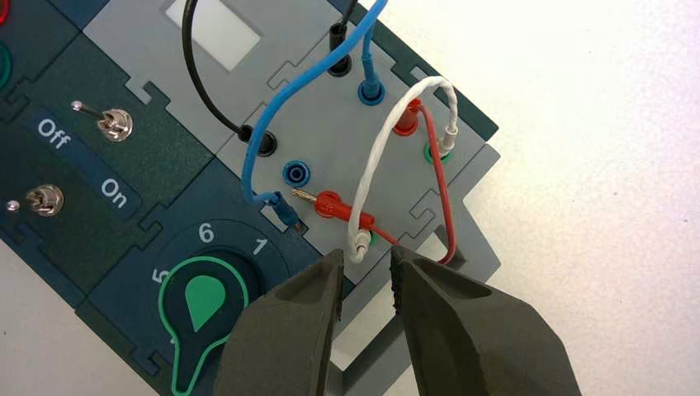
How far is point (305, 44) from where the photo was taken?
0.18 metres

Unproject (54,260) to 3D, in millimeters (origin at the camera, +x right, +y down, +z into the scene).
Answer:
(-154, 34, 182)

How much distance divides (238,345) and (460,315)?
0.157 ft

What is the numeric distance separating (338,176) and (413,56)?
74 mm

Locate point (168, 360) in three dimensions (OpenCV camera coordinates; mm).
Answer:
(-92, 84, 178)

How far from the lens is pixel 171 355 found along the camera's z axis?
178 mm

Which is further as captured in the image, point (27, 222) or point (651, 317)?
point (651, 317)

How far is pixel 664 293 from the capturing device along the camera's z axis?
0.843ft

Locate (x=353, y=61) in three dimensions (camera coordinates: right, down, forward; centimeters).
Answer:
(0.3, -7.0, 18.1)

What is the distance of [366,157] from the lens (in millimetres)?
179

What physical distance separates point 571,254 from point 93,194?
31.3 centimetres

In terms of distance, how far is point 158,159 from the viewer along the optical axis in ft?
0.60

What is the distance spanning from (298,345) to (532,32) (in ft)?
0.95

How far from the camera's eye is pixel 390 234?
0.18 meters

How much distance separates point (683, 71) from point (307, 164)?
29.3cm

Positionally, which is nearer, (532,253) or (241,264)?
(241,264)

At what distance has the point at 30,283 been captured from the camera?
27.1 centimetres

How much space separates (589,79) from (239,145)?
0.850 feet

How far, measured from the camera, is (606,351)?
0.843 ft

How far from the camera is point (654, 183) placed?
0.26 metres

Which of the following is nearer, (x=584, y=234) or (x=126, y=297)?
(x=126, y=297)
